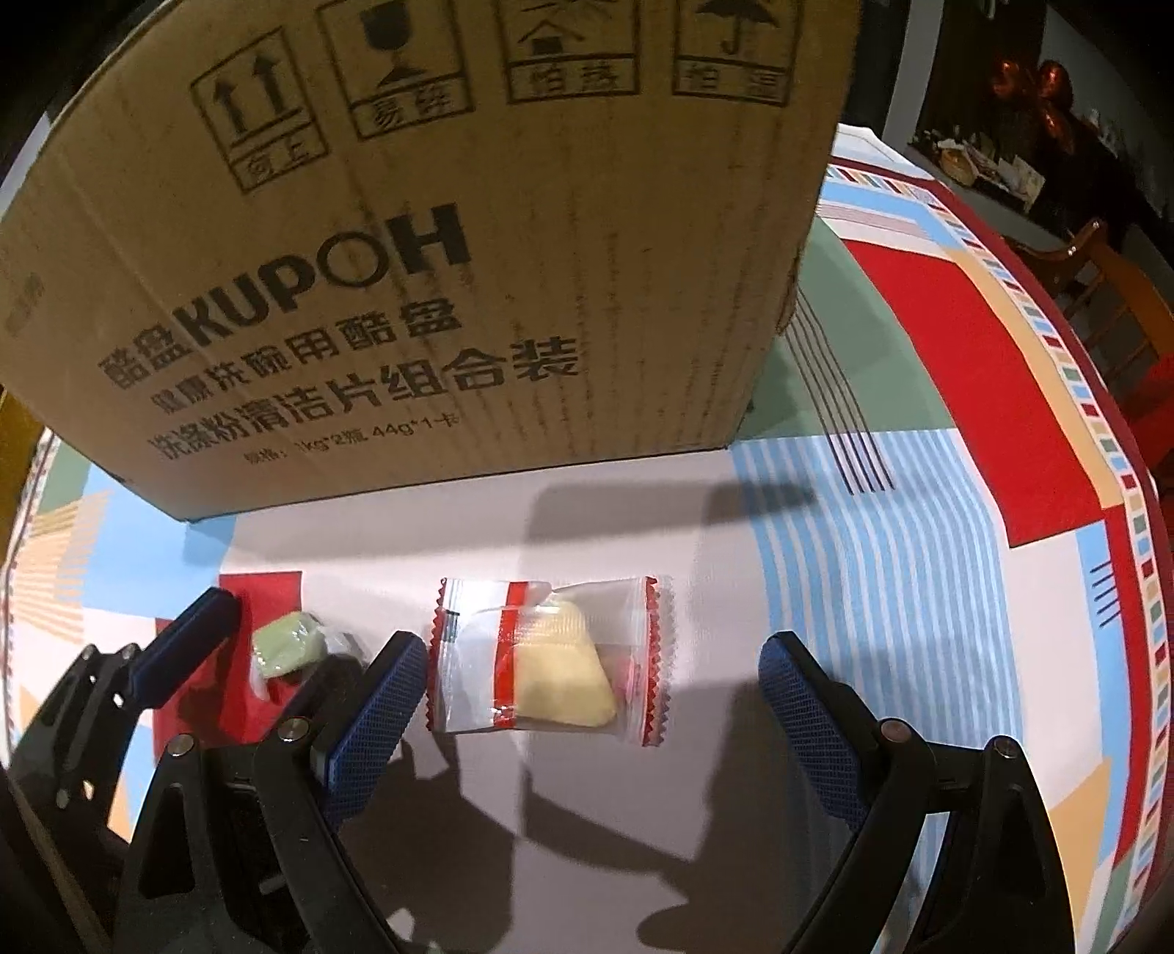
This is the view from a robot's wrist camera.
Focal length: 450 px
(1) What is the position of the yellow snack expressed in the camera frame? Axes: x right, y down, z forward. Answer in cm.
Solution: (-0.8, 4.2, 10.3)
